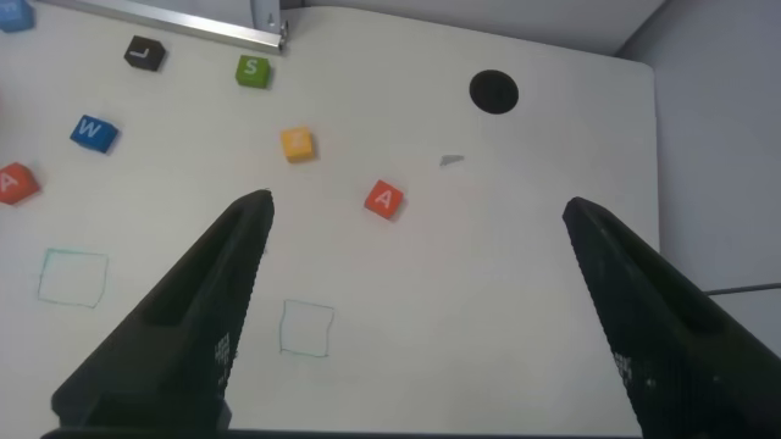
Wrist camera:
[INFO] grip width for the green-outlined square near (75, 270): 6.0 cm
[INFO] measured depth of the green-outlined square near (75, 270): 37.9 cm
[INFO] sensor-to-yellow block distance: 41.3 cm
